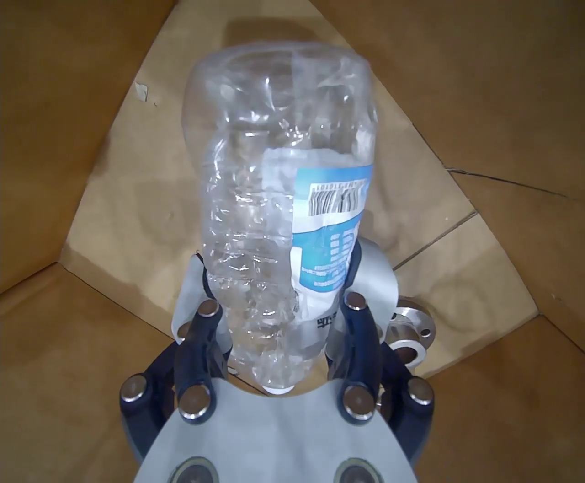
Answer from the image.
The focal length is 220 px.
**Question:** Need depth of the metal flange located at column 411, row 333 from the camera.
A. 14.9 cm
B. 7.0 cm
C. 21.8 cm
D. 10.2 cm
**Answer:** A

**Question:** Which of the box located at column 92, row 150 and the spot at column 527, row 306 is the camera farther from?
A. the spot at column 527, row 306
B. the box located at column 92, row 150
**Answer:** A

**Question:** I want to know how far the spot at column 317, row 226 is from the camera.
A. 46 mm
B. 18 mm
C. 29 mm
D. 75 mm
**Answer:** D

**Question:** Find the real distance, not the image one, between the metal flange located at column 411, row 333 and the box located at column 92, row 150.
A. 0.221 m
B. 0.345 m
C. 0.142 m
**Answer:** A

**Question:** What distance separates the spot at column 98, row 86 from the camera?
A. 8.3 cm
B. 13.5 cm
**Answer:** A

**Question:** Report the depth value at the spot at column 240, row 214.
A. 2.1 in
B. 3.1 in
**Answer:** B

